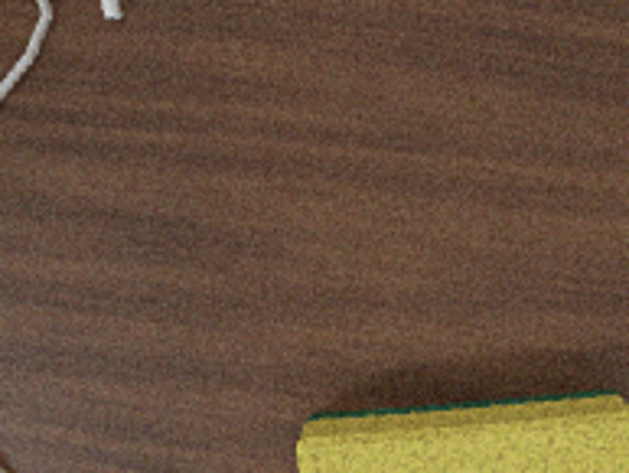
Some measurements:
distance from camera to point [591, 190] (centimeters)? 22.9 cm
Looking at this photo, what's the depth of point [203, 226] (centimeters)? 24.1 cm
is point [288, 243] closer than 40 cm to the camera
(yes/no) Yes
